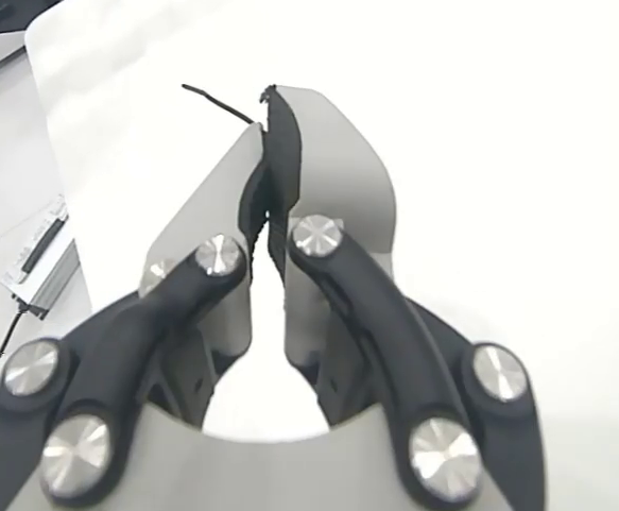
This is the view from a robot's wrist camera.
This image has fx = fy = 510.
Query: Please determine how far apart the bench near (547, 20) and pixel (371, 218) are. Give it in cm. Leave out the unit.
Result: 32.2
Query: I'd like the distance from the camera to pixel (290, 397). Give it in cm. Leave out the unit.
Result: 29.9
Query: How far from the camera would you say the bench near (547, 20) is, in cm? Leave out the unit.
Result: 32.4
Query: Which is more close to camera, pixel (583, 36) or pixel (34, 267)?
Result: pixel (583, 36)
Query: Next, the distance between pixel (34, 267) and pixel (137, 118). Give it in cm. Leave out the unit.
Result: 88.1
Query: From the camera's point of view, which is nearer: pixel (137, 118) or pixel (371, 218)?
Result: pixel (371, 218)
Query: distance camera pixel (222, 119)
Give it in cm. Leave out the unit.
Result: 37.1
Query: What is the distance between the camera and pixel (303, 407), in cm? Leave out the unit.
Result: 29.6
